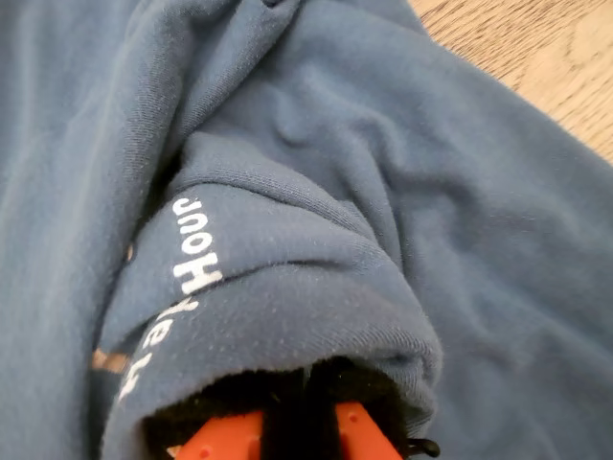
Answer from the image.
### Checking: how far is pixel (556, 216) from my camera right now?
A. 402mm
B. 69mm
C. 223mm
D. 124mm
D. 124mm

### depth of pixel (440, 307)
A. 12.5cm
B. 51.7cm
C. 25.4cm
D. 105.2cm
A. 12.5cm

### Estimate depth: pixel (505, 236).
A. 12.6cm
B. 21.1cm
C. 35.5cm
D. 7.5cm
A. 12.6cm

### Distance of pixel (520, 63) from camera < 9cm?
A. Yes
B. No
B. No

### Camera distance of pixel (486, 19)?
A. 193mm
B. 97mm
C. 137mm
C. 137mm

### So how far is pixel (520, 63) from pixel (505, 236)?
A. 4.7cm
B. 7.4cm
B. 7.4cm

